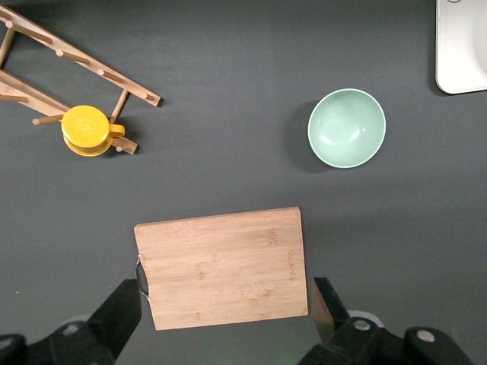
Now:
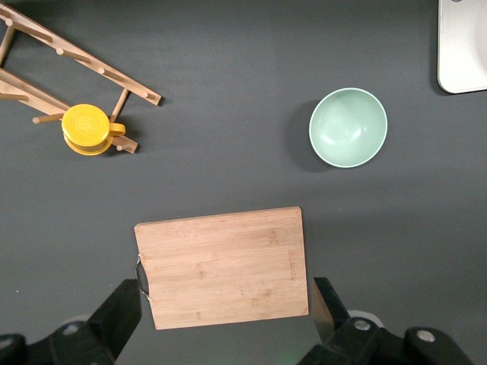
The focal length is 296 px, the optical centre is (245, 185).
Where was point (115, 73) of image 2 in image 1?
[114, 74]
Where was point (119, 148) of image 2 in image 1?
[118, 149]
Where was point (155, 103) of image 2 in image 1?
[154, 104]
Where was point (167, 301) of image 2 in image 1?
[166, 302]
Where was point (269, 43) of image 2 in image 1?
[268, 44]
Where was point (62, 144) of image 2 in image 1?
[61, 146]
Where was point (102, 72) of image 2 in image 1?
[101, 74]
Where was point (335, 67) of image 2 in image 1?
[333, 68]
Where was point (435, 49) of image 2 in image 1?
[433, 50]
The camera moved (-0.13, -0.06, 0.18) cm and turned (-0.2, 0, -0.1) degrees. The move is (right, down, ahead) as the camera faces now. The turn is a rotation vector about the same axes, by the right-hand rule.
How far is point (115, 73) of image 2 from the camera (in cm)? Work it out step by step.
Match in image 1: (114, 74)
Lens distortion: small
With the camera's turn undone = (114, 74) rotated by (0.2, 0, 0.1) degrees = (114, 73)
Disparity in x = 114 − 115 = -1 px, too small to triangulate
Estimated depth ≈ 48.6 cm
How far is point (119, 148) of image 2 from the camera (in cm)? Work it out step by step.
Match in image 1: (118, 149)
Lens distortion: small
With the camera's turn undone = (118, 149) rotated by (0.2, 0, 0.1) degrees = (118, 148)
Disparity in x = 118 − 119 = -1 px, too small to triangulate
Estimated depth ≈ 52.5 cm
